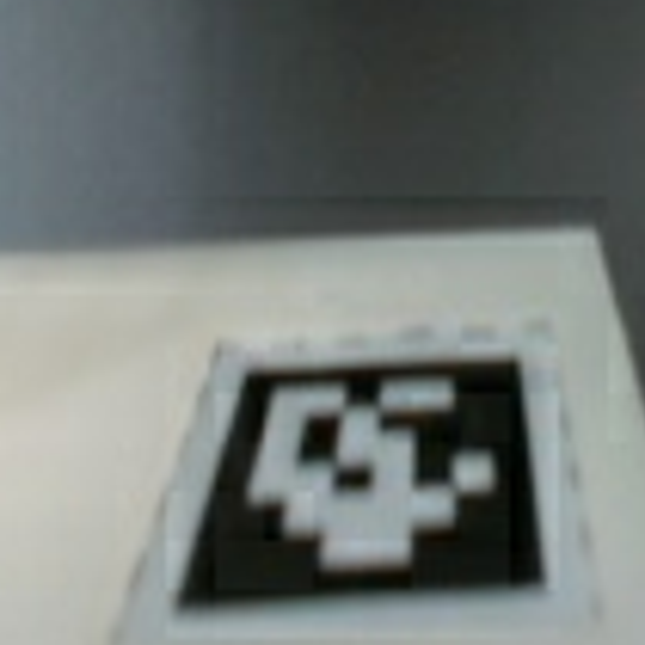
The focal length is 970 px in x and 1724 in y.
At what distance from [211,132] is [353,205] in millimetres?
23

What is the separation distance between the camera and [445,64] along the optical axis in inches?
5.90

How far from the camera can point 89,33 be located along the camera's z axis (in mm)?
155

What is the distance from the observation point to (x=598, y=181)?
0.494 ft

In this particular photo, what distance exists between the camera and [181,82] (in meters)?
0.155

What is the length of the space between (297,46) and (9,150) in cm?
4.6

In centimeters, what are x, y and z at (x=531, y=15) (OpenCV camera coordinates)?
(3.2, -2.7, 14.7)

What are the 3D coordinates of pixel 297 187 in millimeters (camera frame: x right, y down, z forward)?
(-4, -12, 156)

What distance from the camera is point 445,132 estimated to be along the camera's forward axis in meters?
0.152

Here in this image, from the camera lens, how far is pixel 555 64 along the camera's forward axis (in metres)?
0.148

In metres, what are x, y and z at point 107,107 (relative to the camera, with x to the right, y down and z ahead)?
(-0.033, -0.019, 0.157)

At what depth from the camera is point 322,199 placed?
0.156m

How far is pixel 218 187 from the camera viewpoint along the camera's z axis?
15.7cm

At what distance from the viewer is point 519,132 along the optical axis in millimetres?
151
